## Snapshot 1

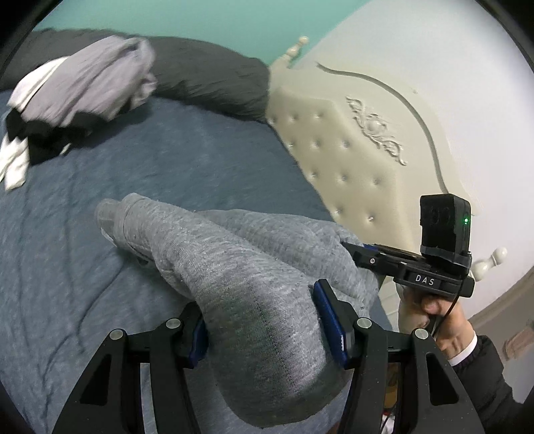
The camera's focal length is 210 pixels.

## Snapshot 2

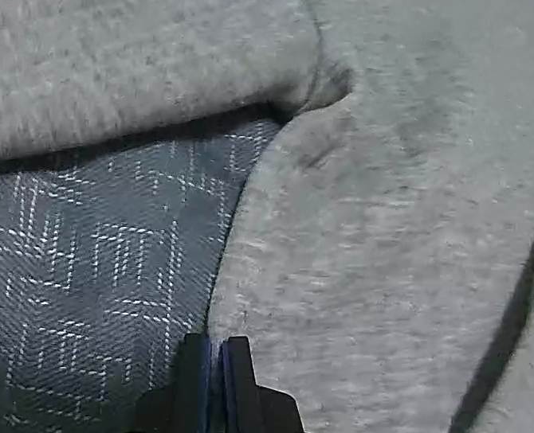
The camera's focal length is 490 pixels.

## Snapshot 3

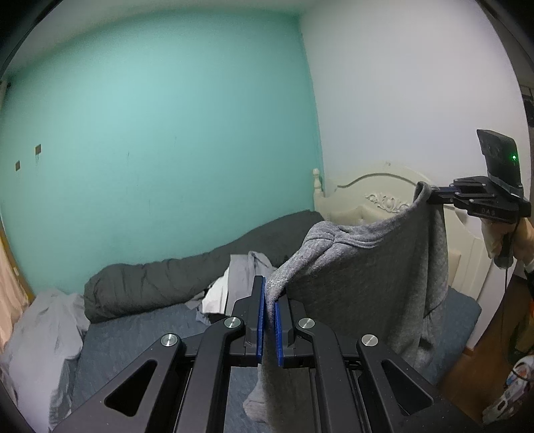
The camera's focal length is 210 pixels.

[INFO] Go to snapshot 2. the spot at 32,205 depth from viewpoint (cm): 11.6
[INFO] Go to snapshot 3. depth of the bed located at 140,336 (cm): 81.7
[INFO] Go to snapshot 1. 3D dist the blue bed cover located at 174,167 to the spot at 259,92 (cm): 54.9
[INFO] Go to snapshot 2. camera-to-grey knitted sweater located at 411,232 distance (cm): 16.5
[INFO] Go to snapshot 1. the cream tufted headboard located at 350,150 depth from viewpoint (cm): 71.4
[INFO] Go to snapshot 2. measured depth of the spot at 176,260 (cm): 12.8
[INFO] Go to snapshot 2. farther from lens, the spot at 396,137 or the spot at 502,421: spot at 396,137
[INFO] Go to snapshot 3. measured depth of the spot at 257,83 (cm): 126.3
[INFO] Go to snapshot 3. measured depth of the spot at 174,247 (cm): 132.6
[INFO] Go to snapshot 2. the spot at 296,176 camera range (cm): 15.3
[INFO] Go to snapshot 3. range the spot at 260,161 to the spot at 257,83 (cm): 62.3
